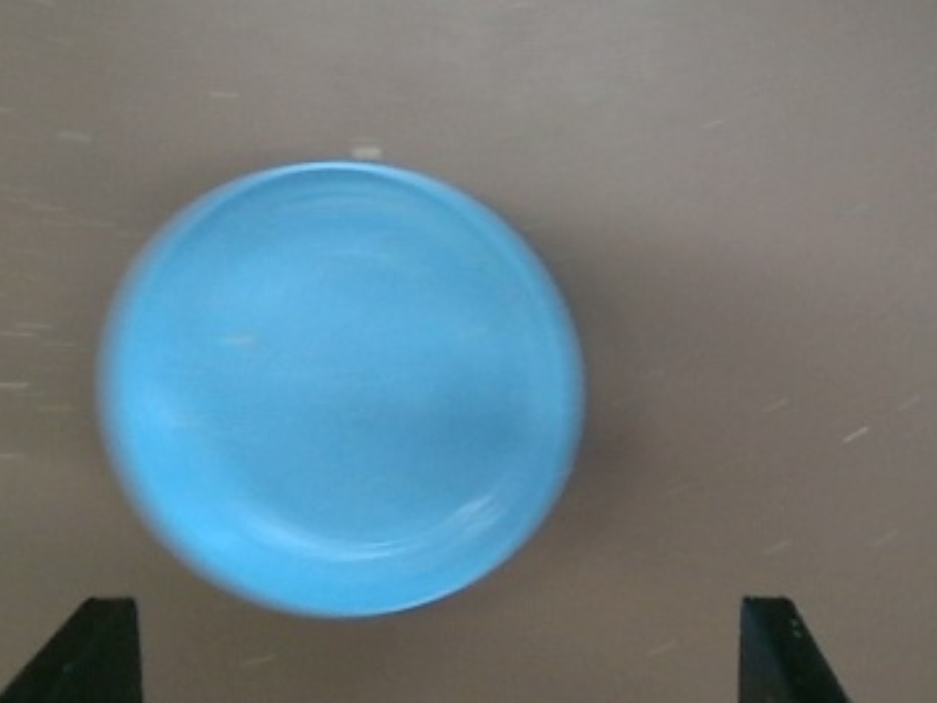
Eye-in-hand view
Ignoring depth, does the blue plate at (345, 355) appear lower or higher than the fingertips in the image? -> Higher.
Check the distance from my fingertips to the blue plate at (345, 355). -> About 11.4 inches.
